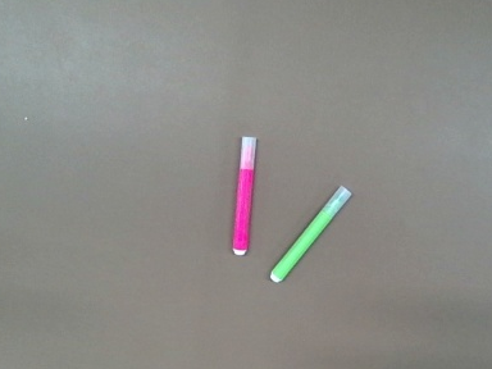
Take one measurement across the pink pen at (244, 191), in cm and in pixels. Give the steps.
Physical span ≈ 13.2 cm
Opposite edges: (240, 254), (249, 137)
Span in pixels = sqrt((249 - 240)^2 + (254 - 137)^2) = 117 px
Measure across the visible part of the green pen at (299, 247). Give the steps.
Physical span ≈ 13.3 cm
Opposite edges: (273, 280), (347, 189)
Span in pixels = sqrt((347 - 273)^2 + (280 - 189)^2) = 117 px
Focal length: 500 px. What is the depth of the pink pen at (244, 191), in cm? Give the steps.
Depth = focal length * physical span / span in pixels = 500 * 13.2 / 117 = 56.4 cm
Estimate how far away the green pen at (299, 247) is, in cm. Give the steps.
Depth = focal length * physical span / span in pixels = 500 * 13.3 / 117 = 56.8 cm
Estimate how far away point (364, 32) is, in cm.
53.2
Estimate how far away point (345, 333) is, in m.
0.593
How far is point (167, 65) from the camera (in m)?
0.544
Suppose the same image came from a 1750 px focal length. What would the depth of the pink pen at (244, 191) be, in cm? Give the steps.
Depth = focal length * physical span / span in pixels = 1750 * 13.2 / 117 = 197.4 cm
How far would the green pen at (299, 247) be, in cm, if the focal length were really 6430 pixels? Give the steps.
Depth = focal length * physical span / span in pixels = 6430 * 13.3 / 117 = 730.9 cm
